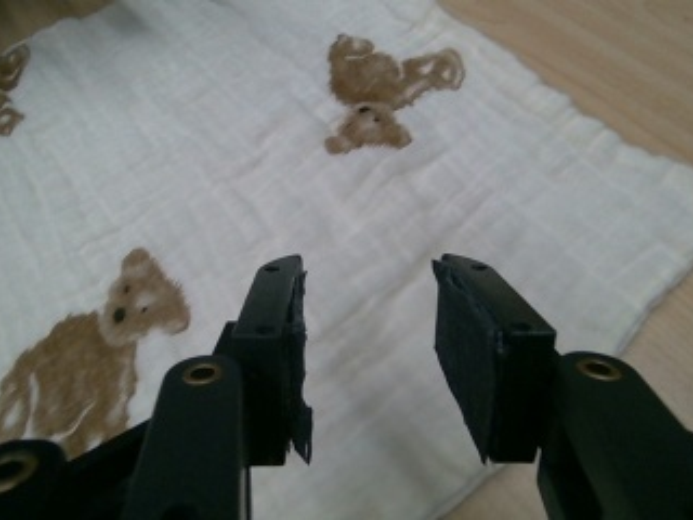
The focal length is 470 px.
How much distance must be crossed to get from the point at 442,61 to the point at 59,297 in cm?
19.0

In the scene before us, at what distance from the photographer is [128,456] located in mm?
61

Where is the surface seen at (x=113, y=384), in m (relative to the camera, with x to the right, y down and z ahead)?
(-0.076, 0.041, 0.150)

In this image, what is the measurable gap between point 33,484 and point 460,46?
23.1 cm

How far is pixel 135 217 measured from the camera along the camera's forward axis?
184mm

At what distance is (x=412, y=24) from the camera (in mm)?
235

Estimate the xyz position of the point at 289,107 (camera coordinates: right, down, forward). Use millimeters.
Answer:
(-26, -69, 210)

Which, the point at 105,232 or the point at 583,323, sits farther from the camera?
the point at 105,232

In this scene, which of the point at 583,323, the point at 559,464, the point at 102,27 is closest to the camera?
the point at 559,464

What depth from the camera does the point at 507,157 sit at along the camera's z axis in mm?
188

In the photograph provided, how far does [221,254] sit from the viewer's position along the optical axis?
0.568ft

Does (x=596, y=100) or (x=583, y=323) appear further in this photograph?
(x=596, y=100)

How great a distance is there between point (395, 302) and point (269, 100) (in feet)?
0.375

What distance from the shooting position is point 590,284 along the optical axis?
0.521 feet

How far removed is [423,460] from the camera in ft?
0.441

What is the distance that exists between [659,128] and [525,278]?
0.302 feet

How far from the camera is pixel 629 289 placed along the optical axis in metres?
0.157

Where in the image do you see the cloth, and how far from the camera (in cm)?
(250, 172), 19.2 cm
